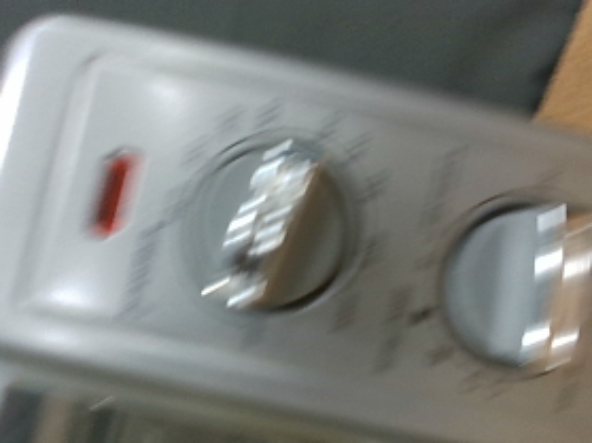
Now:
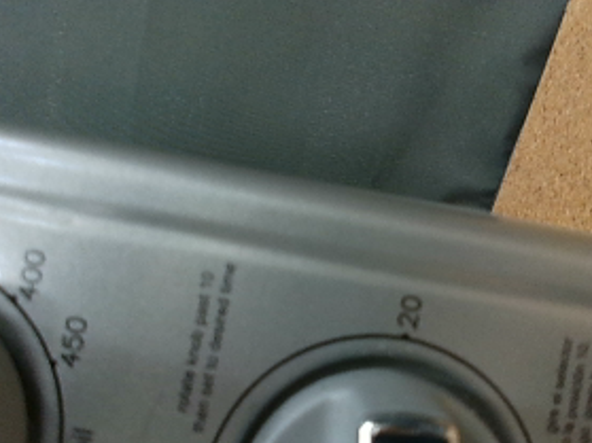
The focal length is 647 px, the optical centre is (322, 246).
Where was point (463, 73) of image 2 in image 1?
[482, 86]
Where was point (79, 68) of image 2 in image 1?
hidden
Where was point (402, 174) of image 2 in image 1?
hidden
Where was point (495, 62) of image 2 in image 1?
[507, 80]
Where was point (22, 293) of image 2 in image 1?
[358, 155]
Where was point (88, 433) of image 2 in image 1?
[385, 230]
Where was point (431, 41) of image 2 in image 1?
[459, 60]
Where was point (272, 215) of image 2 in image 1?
[480, 126]
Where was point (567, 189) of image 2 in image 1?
hidden
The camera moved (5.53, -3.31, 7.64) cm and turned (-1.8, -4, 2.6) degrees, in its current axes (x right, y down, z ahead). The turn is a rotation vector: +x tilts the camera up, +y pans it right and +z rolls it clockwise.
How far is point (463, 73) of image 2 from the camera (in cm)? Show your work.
In image 1: (482, 86)
Lens distortion: small
Without the rotation = (482, 86) rotated by (1.8, 4, -2.6) degrees = (524, 52)
Shift in x = 524 - 463 = 61 px
Pixels from centre = 524 - 322 = 202 px
Depth = (focal length * move right - pixels from centre * move ahead) / shift = (647 * 5.53 - 202 * 7.64) / 61 = (3577.91 - 1543.28) / 61 = 2034.63 / 61 = 33.4 cm
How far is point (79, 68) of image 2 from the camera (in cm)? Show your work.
In image 1: hidden, so can't triangulate
Depth ≈ 34.0 cm
